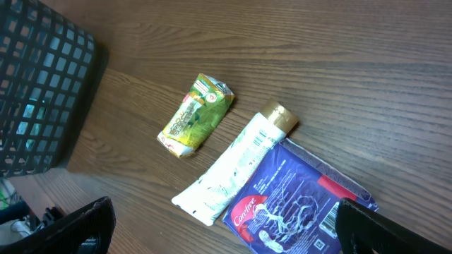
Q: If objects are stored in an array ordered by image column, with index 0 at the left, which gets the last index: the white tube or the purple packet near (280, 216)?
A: the purple packet
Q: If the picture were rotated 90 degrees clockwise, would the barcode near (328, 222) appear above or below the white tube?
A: below
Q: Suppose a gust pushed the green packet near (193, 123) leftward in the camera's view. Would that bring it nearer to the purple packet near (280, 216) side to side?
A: no
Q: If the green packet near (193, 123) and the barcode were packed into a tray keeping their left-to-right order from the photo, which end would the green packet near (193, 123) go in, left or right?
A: left
